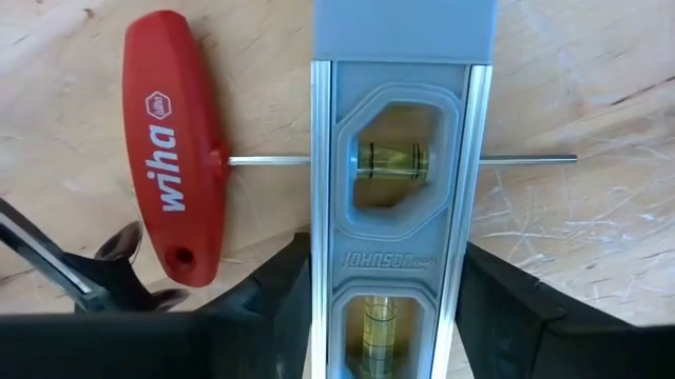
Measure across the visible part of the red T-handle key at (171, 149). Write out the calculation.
Real span ≈ 2.5 cm
Edge pixels: (129, 157), (226, 141)
Span in pixels = √((226 - 129)² + (157 - 141)²) = 98 px
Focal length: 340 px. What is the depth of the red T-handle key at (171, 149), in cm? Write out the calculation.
Depth = focal length × real span / span in pixels = 340 × 2.5 / 98 = 8.7 cm
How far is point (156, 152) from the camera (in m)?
0.087
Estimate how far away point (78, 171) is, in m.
0.107
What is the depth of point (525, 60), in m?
0.086
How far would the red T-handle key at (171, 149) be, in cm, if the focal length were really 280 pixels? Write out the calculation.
Depth = focal length × real span / span in pixels = 280 × 2.5 / 98 = 7.1 cm
